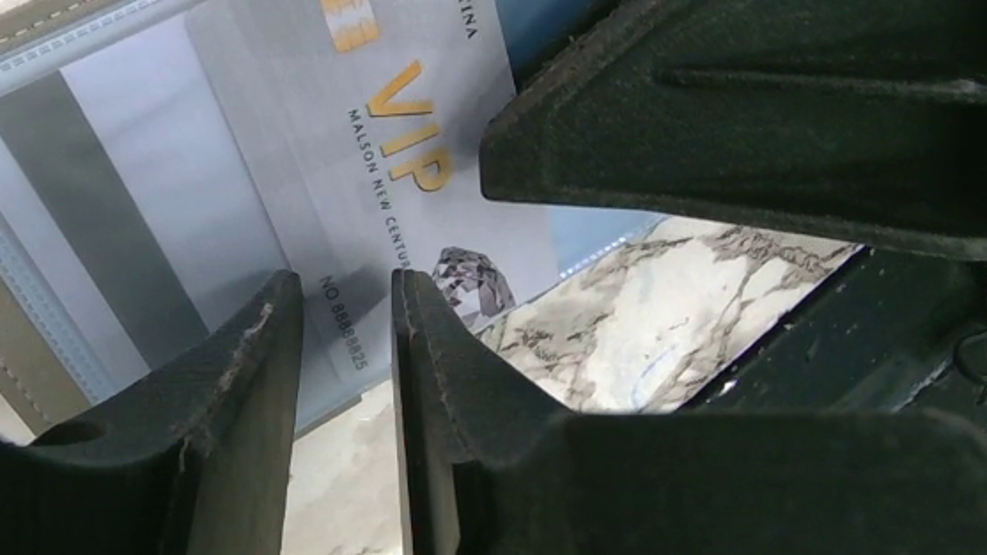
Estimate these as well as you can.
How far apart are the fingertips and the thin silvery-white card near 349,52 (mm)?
approximately 45mm
